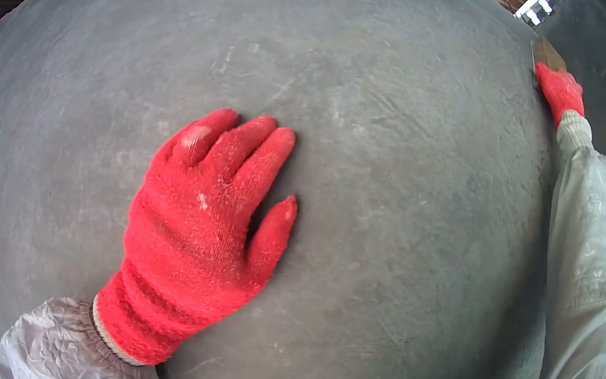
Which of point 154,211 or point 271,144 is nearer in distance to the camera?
point 154,211

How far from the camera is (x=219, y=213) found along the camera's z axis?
4.93 inches

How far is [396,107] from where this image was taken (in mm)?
202

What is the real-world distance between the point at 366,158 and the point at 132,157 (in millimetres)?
190

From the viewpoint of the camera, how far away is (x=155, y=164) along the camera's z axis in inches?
5.26

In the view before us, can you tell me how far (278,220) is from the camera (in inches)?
6.09

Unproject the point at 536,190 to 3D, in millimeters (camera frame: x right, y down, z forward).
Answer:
(294, 3, 210)

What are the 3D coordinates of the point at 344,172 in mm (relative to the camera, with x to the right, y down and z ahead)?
(31, -12, 187)

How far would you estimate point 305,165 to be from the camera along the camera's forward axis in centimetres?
18.4

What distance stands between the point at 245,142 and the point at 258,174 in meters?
0.022

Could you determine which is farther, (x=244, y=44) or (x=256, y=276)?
(x=244, y=44)

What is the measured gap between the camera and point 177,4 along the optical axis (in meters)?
0.202

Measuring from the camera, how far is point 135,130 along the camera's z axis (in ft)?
0.563

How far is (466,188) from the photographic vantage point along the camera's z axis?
19.5cm

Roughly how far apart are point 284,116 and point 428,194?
0.442 ft

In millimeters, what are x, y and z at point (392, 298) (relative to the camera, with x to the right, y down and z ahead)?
(68, 84, 170)

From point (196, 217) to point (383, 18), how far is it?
276 mm

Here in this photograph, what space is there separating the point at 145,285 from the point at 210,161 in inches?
3.18

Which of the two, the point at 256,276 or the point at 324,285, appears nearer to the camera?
the point at 256,276

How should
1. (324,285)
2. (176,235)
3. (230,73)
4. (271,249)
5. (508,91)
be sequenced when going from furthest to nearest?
1. (508,91)
2. (230,73)
3. (324,285)
4. (271,249)
5. (176,235)

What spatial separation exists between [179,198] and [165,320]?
0.228ft

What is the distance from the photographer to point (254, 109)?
0.188 meters

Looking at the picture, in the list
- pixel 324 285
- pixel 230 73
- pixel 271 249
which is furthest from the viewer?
pixel 230 73
